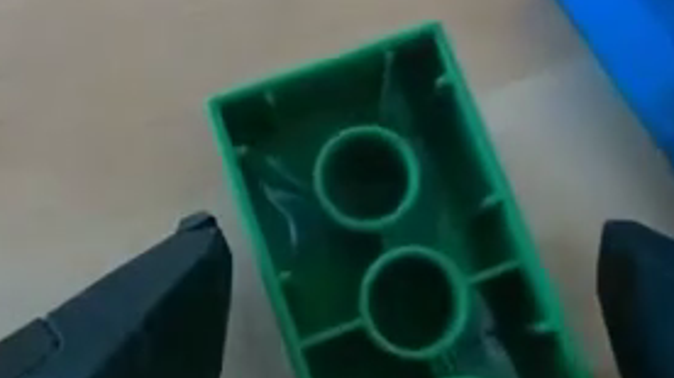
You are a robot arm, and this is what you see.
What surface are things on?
Things are on a plain, light brownish surface, possibly a tabletop.
Estimate the distance between the camera and the green block located at (423, 291). (in m) Just the number.
0.099
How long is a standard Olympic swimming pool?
A standard Olympic swimming pool is 50 metres long.
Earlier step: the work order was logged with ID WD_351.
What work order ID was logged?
The logged work order ID was WD_351.
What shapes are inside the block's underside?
Round hollow tubes and thin ribs.
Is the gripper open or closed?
It is open.
